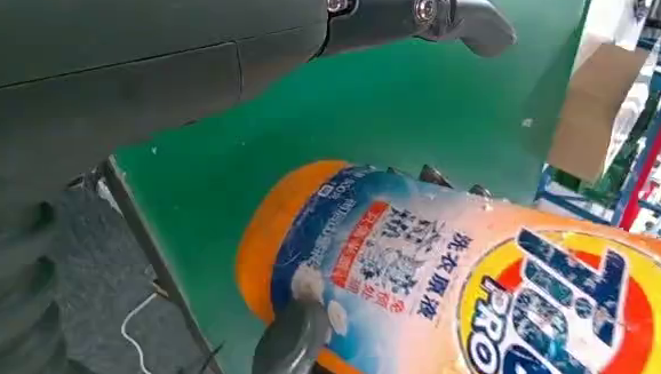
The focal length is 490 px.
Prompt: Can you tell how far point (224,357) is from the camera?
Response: approx. 43.5 centimetres

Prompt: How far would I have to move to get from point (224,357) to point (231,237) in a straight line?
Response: approx. 12.2 centimetres

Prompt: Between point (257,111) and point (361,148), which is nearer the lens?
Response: point (257,111)

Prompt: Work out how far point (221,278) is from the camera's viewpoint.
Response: approx. 38.6 centimetres

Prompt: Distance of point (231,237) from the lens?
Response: approx. 37.5 centimetres

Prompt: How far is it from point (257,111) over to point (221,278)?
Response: approx. 13.2 centimetres

